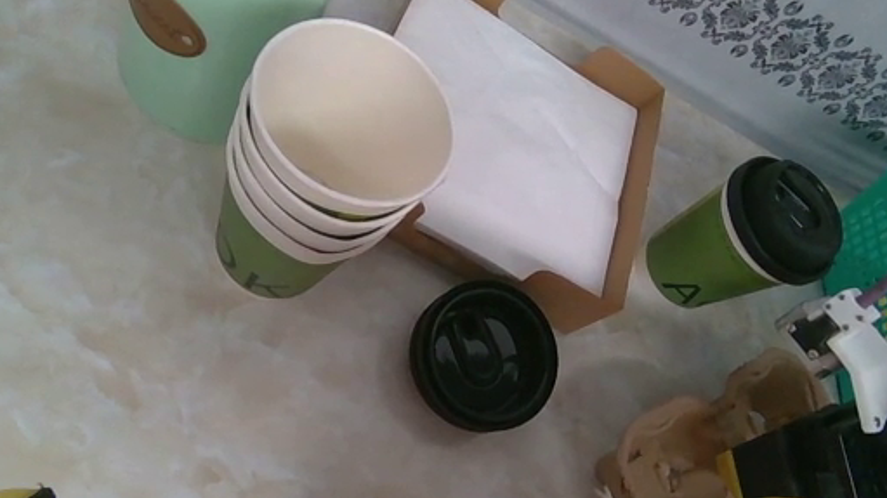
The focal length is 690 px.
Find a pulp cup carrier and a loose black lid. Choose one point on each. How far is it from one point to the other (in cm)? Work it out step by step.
Pulp cup carrier: at (684, 457), depth: about 45.1 cm
Loose black lid: at (485, 354), depth: about 42.1 cm
Offset across the image: about 15.4 cm
Depth offset = 45.1 - 42.1 = 3.0 cm
Straight-line distance = sqrt(offset across the image^2 + depth offset^2) = sqrt(15.4^2 + 3.0^2) = 15.7 cm
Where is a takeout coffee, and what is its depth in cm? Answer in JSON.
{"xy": [745, 226], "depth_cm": 42.7}
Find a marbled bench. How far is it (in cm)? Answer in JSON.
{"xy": [9, 294], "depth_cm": 34.5}
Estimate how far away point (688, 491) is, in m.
0.453
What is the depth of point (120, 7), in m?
0.428
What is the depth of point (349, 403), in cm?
39.8
